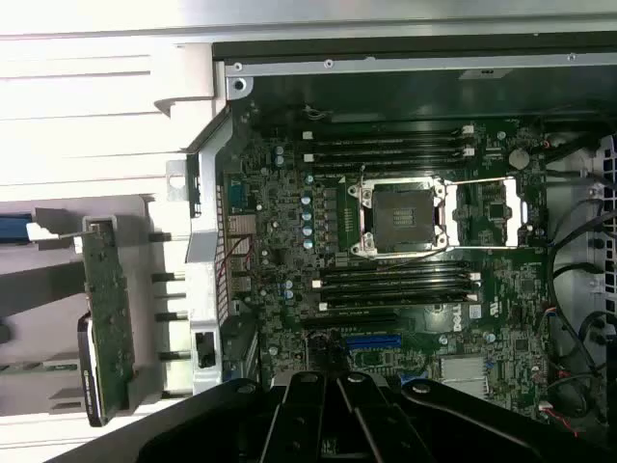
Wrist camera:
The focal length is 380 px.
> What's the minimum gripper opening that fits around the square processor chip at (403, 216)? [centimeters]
My estimate is 5.7 cm.
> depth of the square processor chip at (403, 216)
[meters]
0.357 m, roughly.
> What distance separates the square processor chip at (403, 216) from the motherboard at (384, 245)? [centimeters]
roughly 3.3 cm
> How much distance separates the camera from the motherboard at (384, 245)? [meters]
Its depth is about 0.357 m.
